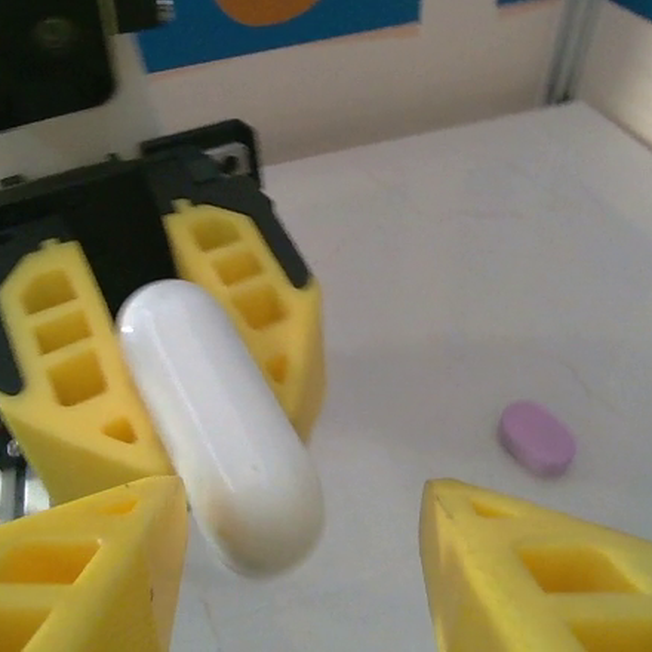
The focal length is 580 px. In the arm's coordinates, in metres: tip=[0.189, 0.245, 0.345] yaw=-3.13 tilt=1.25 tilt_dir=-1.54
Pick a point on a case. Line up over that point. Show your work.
Case: at (221, 415)
Where the gripper would land: (303, 504)
Error right in the image ≈ -0.013 m
Error up in the image ≈ 0.012 m
Image right, in the arm's axes = (cos(yaw), sin(yaw)) = (cos(-3.13), sin(-3.13)) = (-1.000, -0.012)
Image up, in the arm's axes = (-sin(yaw), cos(yaw)) = (0.012, -1.000)
Move = error right · image right + error up · image up = -0.013 · (-1.000, -0.012) + 0.012 · (0.012, -1.000) = (0.013, -0.012) m
New position = tip + move = (0.189, 0.245) + (0.013, -0.012) = (0.202, 0.233) m
Distance to move = √(0.013² + (-0.012)²) = 0.018 m
Lined up already (within 0.02 m)? 0.018 < 0.02, so yes
